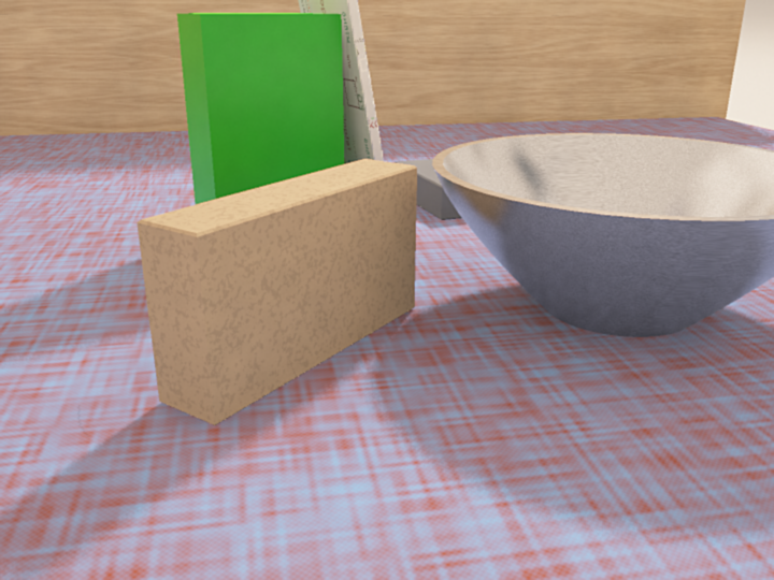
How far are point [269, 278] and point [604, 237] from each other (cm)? 10 cm
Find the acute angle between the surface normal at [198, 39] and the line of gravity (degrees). 89 degrees
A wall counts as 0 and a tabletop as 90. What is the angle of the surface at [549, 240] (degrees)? 34 degrees
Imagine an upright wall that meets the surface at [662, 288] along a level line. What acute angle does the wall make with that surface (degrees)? 40 degrees
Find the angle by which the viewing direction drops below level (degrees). 21 degrees
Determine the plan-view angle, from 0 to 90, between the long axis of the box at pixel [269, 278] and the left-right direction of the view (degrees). 56 degrees
